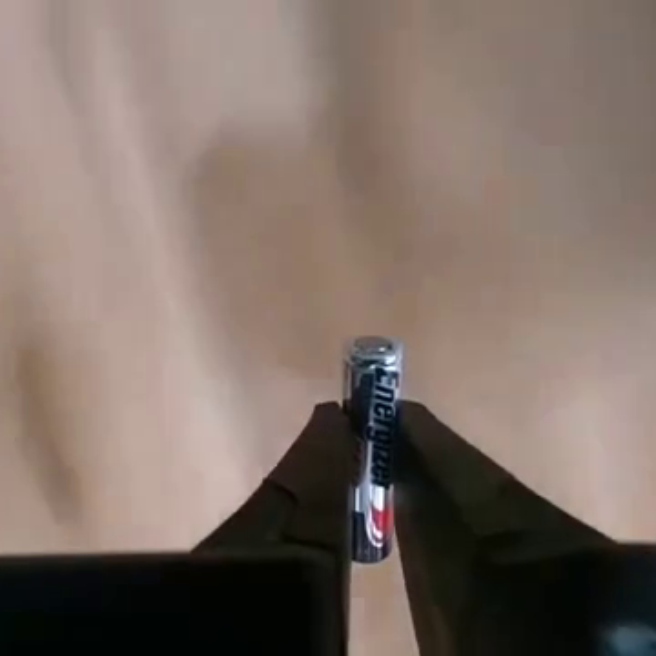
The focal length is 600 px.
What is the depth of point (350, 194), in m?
0.151
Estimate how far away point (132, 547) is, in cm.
16.9
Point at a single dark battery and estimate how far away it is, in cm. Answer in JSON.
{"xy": [370, 438], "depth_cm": 9.7}
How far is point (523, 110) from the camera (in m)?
0.148
